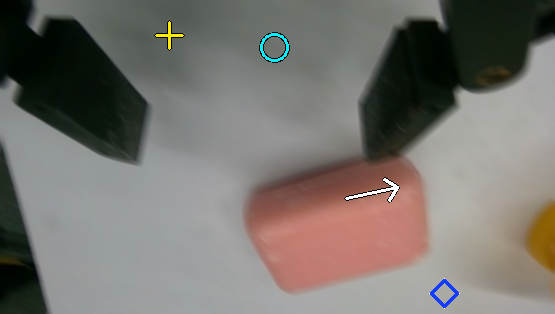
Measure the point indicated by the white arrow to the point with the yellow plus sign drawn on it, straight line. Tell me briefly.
Roughly 106 mm.

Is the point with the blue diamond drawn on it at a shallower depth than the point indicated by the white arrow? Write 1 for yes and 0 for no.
0

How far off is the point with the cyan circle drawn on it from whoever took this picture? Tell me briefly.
111 mm from the camera.

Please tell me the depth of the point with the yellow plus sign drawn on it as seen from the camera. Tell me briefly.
Estimated at 108 mm.

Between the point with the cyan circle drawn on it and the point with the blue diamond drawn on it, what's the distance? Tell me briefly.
About 194 mm.

